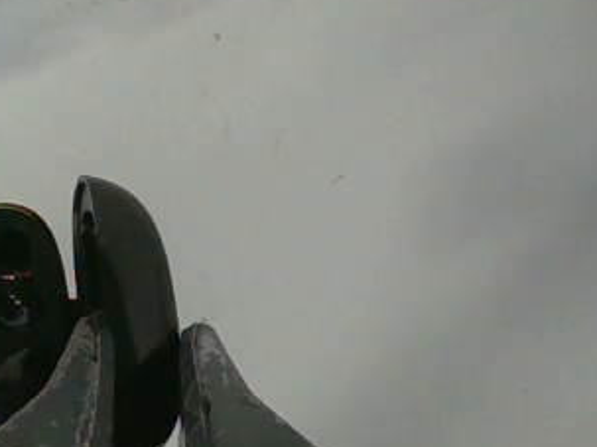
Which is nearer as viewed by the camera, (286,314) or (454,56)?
(286,314)

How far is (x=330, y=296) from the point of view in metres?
0.46

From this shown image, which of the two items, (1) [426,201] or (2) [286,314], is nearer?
(2) [286,314]

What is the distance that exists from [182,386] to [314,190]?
1.138 ft

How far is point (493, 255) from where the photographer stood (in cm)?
50.2

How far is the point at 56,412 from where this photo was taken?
95 mm

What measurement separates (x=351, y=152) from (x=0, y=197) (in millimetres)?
196

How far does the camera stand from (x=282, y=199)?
466mm

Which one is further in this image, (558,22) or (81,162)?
(558,22)

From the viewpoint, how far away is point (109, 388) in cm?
10.5

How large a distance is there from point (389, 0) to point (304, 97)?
90mm

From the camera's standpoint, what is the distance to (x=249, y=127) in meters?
0.47

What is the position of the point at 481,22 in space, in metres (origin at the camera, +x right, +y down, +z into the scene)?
(0.110, -0.123, 0.549)

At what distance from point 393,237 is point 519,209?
0.08 m

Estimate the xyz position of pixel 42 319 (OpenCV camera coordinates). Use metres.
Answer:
(-0.047, 0.018, 0.151)

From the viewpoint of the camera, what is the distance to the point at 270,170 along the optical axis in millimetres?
469

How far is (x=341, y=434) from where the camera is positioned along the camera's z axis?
17.27 inches

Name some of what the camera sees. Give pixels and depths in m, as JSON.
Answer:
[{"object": "open black charging case", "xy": [4, 288], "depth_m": 0.152}]
